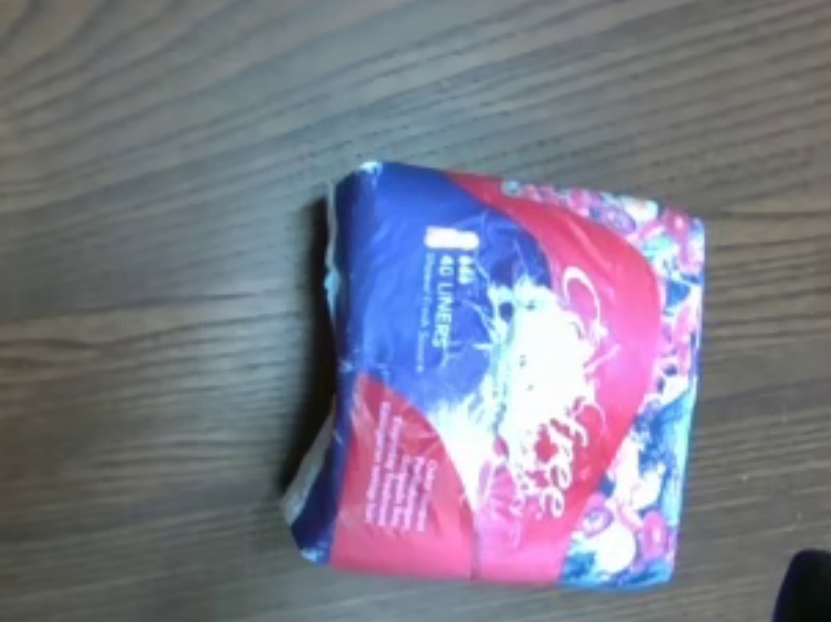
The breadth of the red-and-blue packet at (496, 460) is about 11.8 centimetres.
